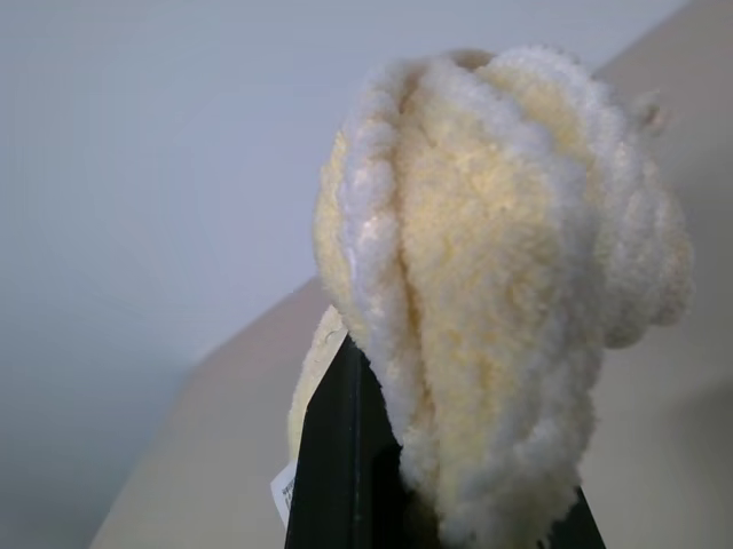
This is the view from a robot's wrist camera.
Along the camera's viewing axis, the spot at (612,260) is 0.062 meters out.
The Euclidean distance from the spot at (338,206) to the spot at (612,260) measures 0.038 meters.
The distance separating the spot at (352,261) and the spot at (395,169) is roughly 0.015 meters.
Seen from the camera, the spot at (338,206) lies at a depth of 0.063 meters.
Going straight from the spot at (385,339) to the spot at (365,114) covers 0.033 meters.
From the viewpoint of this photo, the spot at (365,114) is 0.066 meters away.
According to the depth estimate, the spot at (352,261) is 0.060 meters from the camera.
